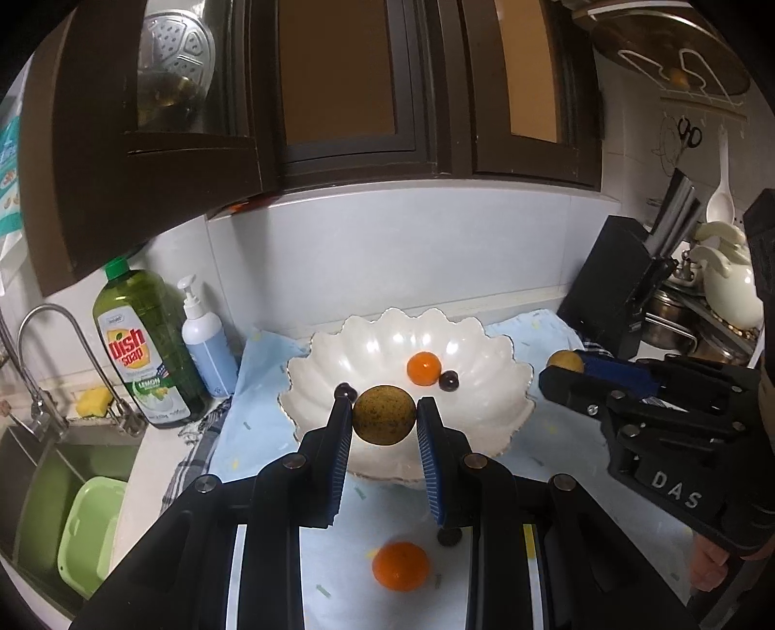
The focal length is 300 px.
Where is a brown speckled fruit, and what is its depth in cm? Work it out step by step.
Position in the image: (384, 415)
Endpoints: (384, 385), (384, 446)
Size in the image = 446 - 385 = 61 px
Actual size: about 2.5 cm
Distance from the camera = focal length * actual size / size in the image = 300 * 2.5 / 61 = 12.3 cm
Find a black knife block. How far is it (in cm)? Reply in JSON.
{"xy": [625, 286], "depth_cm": 33.8}
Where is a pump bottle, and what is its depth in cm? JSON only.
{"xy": [206, 339], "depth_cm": 33.8}
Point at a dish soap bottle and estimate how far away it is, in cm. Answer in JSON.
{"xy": [146, 349], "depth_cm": 27.9}
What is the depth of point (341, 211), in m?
0.372
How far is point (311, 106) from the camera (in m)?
0.405
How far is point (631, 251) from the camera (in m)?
0.311
